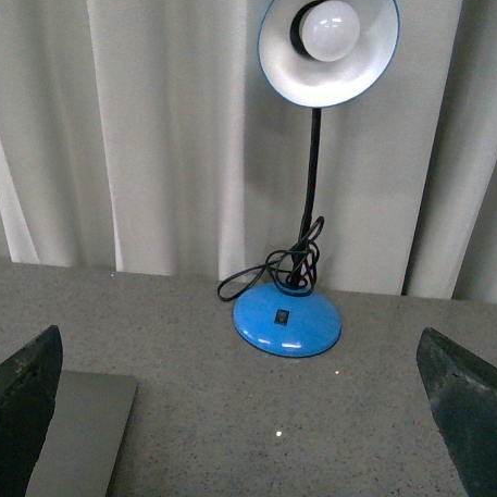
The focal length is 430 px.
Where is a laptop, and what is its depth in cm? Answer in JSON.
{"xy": [82, 425], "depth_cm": 42.3}
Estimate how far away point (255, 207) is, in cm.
59.3
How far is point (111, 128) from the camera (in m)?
0.550
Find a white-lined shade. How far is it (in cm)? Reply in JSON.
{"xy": [326, 82], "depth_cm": 39.9}
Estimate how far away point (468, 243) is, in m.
0.578
